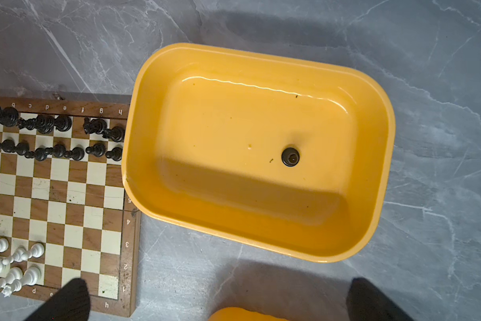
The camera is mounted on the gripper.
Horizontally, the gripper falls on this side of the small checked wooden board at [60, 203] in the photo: right
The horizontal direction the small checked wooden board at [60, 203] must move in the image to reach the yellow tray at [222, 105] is right.
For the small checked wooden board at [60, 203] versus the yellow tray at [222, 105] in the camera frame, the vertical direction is down.
